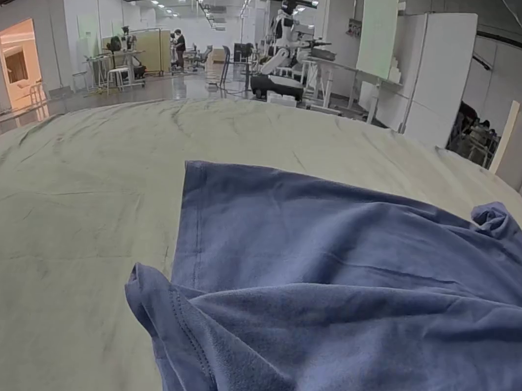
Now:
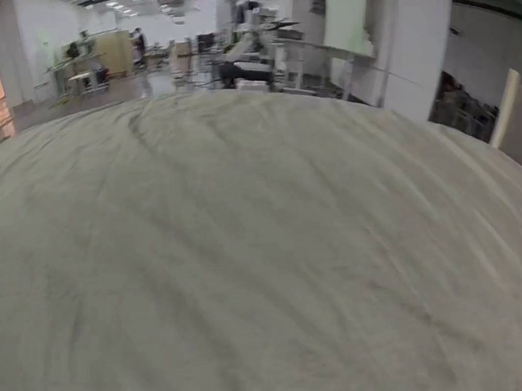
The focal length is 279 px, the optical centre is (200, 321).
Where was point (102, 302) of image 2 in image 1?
[157, 200]
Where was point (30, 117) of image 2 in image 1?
[65, 102]
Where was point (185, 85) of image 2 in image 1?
[217, 91]
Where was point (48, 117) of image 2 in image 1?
[85, 104]
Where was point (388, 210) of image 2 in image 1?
[346, 184]
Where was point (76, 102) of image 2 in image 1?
[113, 94]
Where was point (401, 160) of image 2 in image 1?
[376, 162]
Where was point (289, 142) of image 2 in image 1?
[288, 141]
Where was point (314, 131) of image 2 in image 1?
[312, 137]
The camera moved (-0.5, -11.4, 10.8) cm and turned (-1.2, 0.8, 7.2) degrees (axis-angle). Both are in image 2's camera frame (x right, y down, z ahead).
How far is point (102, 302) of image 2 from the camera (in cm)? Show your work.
Match in image 1: (157, 200)
Lens distortion: too large to triangulate
Depth by eye ≈ 16.0 cm
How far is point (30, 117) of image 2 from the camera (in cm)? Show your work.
Match in image 1: (65, 102)
Lens distortion: too large to triangulate
Depth by eye ≈ 342.2 cm
